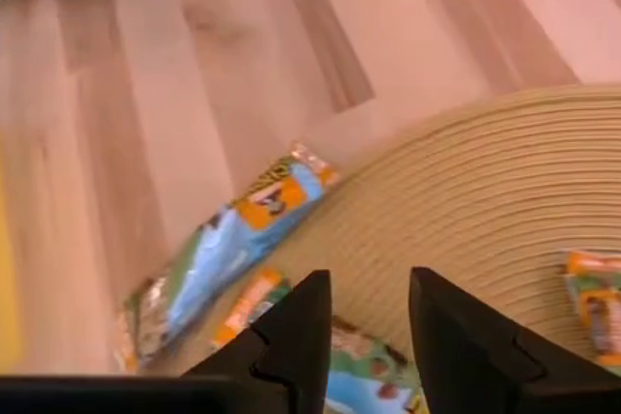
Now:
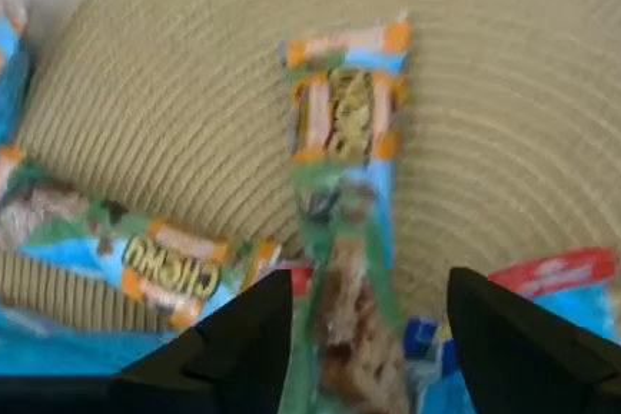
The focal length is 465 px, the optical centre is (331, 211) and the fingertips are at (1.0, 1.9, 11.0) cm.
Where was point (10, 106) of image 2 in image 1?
[282, 234]
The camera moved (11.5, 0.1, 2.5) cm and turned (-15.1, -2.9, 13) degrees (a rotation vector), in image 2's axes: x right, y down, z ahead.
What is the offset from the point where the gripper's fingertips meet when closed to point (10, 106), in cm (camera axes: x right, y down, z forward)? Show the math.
Match in image 1: (282, 234)
Lens distortion: small
Without the rotation = (282, 234) rotated by (15.1, 2.9, -13) degrees = (297, 119)
Disparity in x = 297 - 10 = 287 px
Pixels from centre = 297 - 331 = -34 px
Depth = (focal length * move right - pixels from centre * move ahead) / disparity = (465 * 11.5 - (-34) * 2.5) / 287 = (5347.5 - (-85)) / 287 = 5432.5 / 287 = 18.9 cm
Right of the camera: about -13.2 cm
Down from the camera: about -4.3 cm
Offset = (right, down, depth) - fingertips = (-13.2, -4.3, 18.9) - (1.0, 1.9, 11.0) = (-14.2, -6.2, 7.9) cm
Would the fingertips close on that exact spot? no
